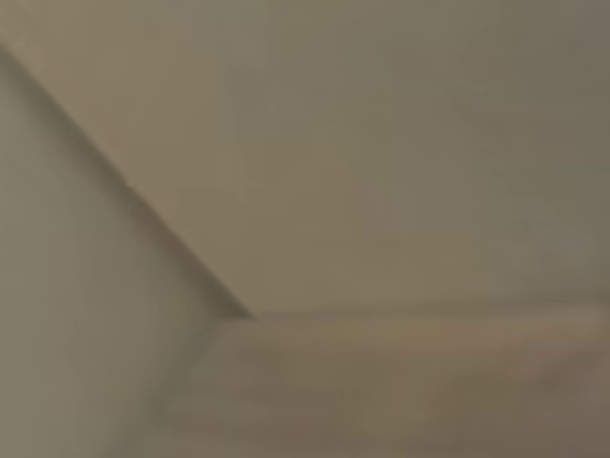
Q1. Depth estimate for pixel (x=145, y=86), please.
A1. about 31.8 in

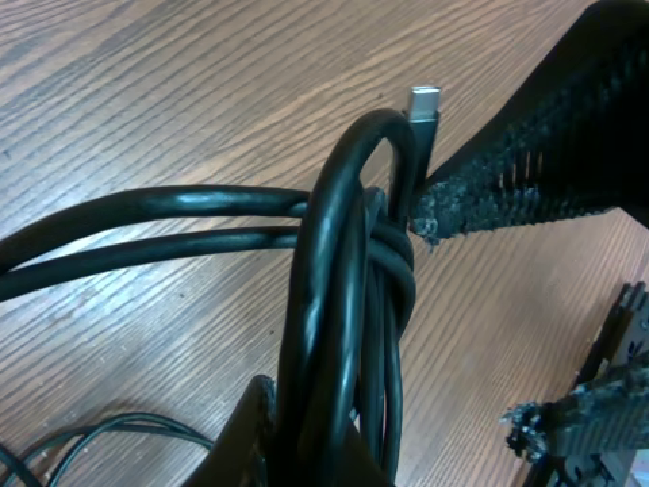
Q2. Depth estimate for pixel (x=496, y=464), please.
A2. about 14.6 in

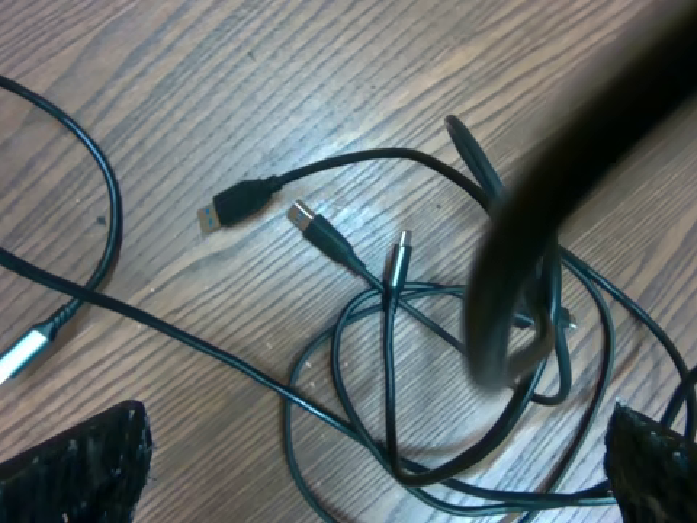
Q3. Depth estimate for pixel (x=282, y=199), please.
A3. about 10.0 in

